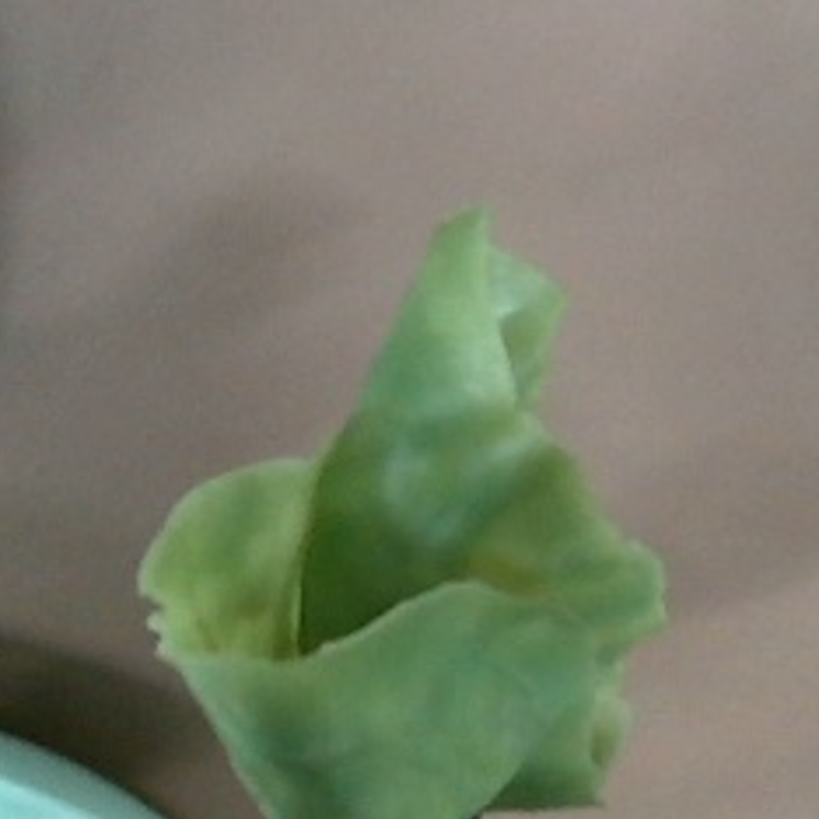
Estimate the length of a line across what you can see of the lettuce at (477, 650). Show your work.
Real size: about 4.9 cm
Edge pixels: (323, 449), (592, 799)
Size in the image = sqrt((592 - 323)^2 + (799 - 449)^2) = 441 px
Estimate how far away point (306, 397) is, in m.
0.236
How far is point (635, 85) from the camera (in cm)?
21.0
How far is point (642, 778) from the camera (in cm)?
28.9
